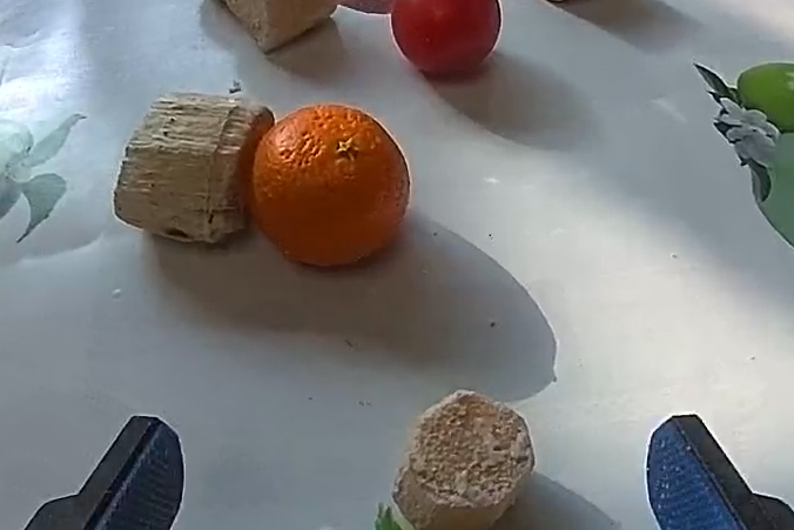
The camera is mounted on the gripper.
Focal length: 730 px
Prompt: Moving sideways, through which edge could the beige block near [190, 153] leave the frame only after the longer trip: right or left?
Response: Right

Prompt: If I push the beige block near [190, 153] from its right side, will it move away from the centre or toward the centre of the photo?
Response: Away from the centre

